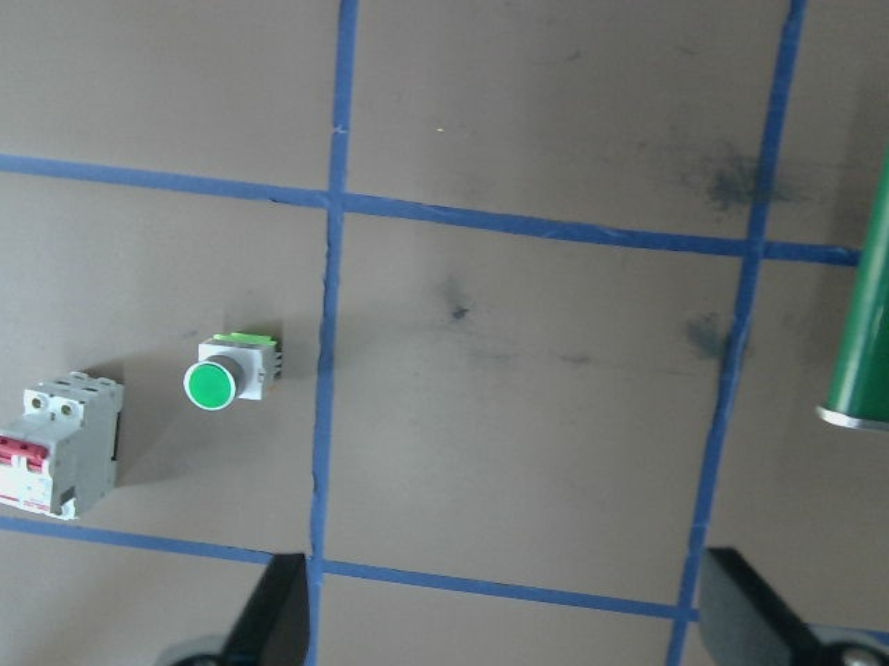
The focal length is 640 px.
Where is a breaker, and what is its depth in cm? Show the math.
Location: (60, 447)
Endpoints: (52, 517), (65, 376)
Span in the image = √((65 − 52)² + (517 − 376)²) = 142 px
True span ≈ 8.6 cm
Depth = focal length × true span ÷ span in the image = 640 × 8.6 ÷ 142 = 38.8 cm
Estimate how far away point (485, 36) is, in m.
0.356
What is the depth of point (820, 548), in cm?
40.4
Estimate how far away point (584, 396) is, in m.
0.393
